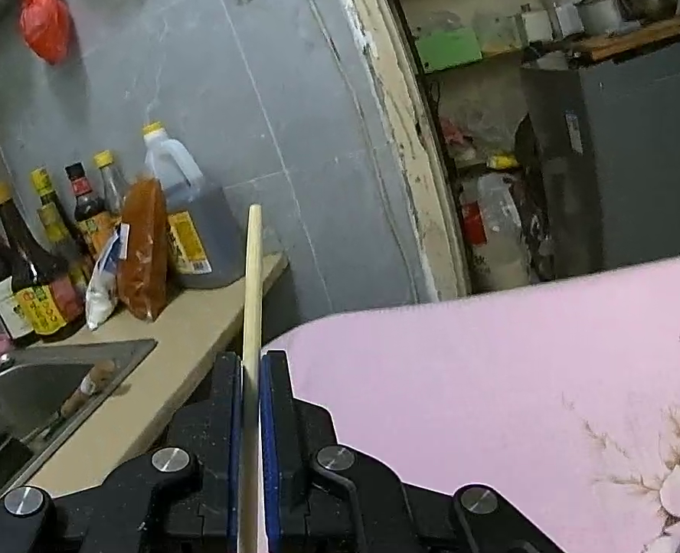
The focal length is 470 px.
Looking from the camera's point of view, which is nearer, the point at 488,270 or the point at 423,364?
the point at 423,364

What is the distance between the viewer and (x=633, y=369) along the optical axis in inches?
11.32

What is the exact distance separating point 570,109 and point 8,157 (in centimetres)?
123.7

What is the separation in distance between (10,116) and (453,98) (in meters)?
1.62

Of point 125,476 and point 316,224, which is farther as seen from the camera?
point 316,224

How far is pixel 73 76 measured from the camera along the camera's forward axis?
2.158ft

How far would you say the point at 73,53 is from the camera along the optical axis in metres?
0.64

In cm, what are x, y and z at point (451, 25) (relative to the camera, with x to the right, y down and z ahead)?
(48.7, -97.0, 165.2)

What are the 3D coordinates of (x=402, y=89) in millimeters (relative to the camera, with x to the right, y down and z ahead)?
(93, -250, 604)

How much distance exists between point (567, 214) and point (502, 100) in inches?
27.25

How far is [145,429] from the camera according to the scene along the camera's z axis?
387 millimetres

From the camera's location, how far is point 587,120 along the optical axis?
0.86 metres

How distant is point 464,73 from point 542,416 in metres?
1.74

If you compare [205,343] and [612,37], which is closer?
[205,343]

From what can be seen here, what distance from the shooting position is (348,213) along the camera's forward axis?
682 millimetres

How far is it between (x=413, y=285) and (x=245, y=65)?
40.6 centimetres

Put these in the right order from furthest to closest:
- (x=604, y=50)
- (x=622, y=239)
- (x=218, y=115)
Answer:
(x=622, y=239) > (x=604, y=50) > (x=218, y=115)

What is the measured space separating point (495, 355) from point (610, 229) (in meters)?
0.81

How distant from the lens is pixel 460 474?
0.877 ft

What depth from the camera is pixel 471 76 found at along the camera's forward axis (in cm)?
171.5

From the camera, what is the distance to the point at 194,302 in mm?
642

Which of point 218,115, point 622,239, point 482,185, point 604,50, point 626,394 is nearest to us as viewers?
point 626,394

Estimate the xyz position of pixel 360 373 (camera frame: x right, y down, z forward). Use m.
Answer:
(0.017, 0.073, 0.351)
